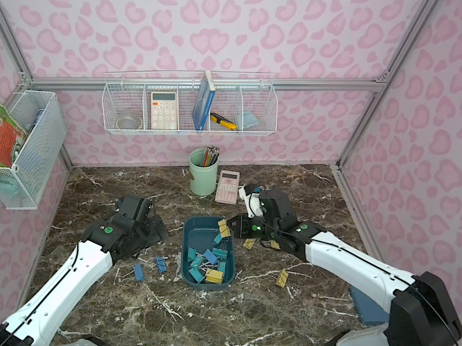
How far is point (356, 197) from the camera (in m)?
1.18
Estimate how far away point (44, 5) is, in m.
0.81
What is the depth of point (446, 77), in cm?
77.0
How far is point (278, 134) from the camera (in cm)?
116.0
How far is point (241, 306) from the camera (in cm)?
86.0
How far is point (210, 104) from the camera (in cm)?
87.8
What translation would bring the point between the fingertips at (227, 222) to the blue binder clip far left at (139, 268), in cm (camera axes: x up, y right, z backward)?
-15.7, -27.5, -7.4
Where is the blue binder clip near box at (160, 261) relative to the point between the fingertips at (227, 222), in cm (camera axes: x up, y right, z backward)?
-13.8, -21.0, -9.4
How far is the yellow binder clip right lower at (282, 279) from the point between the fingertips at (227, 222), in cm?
25.7
